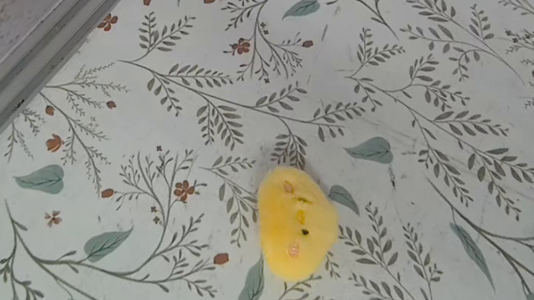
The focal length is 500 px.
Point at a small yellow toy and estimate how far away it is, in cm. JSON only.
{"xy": [297, 215], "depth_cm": 29.6}
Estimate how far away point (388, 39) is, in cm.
38.4
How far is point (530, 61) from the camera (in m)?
0.373
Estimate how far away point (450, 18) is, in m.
0.391
